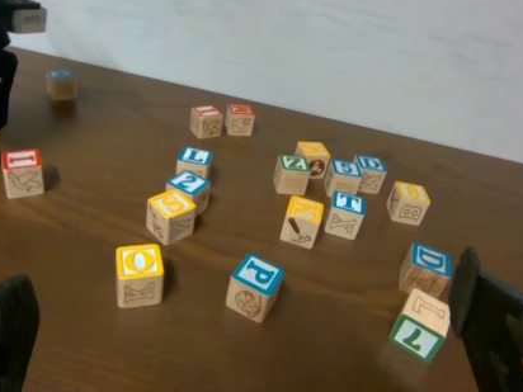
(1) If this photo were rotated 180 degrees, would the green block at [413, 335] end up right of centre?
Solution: no
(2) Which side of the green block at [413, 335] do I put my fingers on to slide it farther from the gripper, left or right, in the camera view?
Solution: left
